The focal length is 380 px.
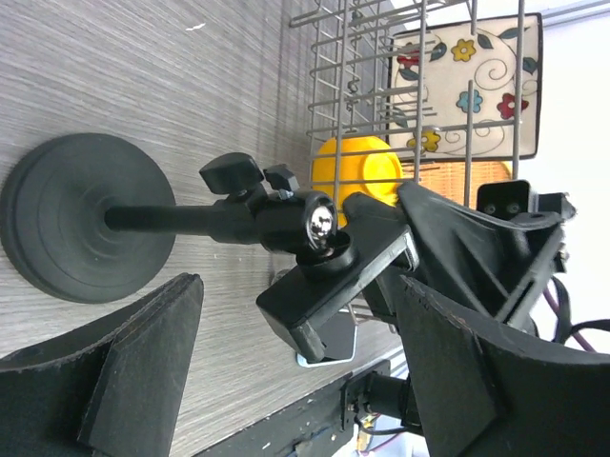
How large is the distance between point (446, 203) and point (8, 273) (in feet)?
0.798

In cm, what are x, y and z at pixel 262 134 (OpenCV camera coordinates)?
(-4.7, -10.3, 40.3)

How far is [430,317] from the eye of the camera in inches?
4.14

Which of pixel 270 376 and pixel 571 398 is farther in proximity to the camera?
pixel 270 376

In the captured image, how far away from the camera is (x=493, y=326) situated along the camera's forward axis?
8.9 centimetres

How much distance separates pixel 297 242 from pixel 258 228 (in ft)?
0.065

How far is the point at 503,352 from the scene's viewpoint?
0.068 m

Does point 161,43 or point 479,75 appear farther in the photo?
point 479,75

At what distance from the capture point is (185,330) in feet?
0.403

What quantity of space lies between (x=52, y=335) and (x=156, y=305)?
178 millimetres

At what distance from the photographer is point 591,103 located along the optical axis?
2.554ft

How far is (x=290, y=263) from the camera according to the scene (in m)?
0.447

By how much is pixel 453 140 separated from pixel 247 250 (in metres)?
0.371

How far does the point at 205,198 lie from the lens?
33.6cm

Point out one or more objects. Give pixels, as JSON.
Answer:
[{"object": "phone", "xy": [329, 347]}]

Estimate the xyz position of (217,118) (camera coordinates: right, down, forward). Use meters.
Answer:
(-0.082, -0.104, 0.348)

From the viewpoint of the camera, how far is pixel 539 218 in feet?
0.744

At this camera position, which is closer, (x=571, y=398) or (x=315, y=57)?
(x=571, y=398)
